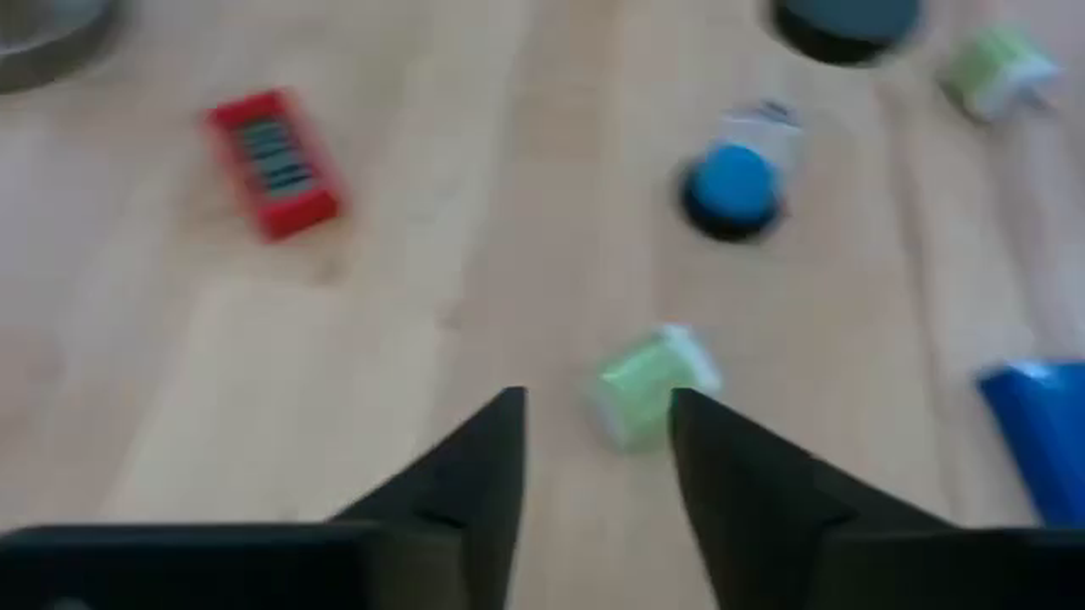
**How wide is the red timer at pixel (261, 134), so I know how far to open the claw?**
I'd put it at 3.3 cm.

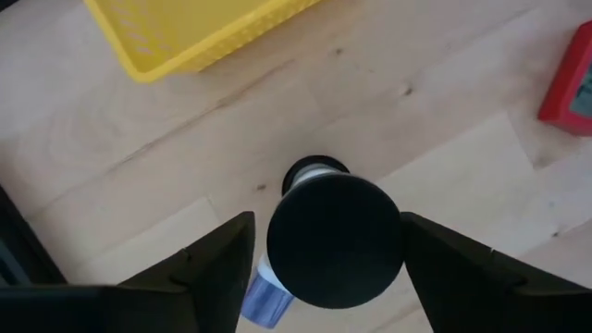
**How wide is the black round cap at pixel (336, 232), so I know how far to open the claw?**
I'd put it at 4.2 cm.

